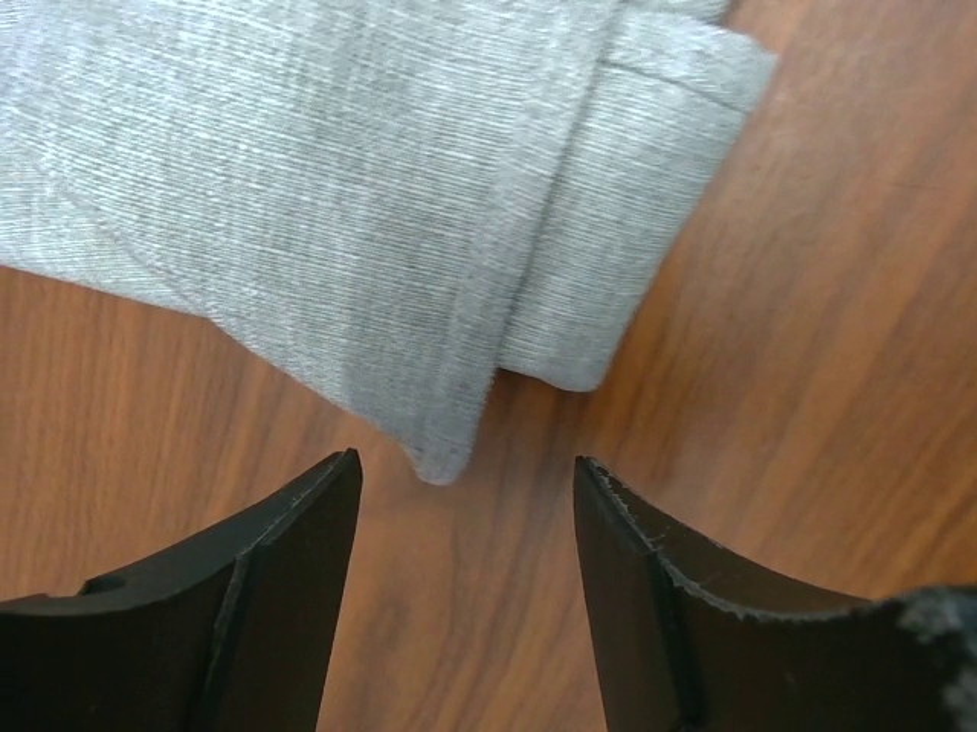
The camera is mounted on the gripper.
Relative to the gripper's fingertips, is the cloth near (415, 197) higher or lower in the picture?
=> Higher
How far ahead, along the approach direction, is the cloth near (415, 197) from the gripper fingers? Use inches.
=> About 0.7 in
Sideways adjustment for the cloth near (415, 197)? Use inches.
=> Left 0.3 in
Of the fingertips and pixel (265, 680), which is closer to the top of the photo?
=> The fingertips
